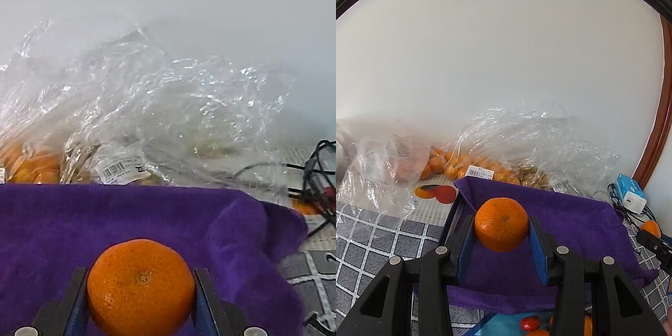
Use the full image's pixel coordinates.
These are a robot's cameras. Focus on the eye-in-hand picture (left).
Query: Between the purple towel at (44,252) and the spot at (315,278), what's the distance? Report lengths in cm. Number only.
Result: 24.1
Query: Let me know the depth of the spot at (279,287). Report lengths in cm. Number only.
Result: 19.4
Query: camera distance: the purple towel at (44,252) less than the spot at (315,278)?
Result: no
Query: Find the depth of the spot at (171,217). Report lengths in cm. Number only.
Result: 28.4
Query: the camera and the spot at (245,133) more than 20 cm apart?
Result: yes
